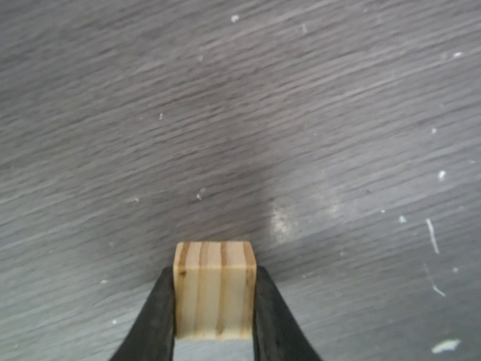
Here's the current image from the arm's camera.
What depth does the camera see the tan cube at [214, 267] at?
Around 7.7cm
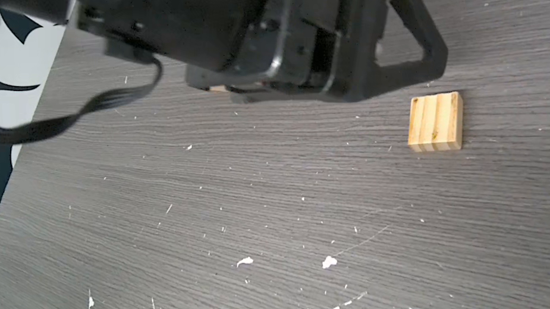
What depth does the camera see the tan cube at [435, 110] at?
Around 23.6cm
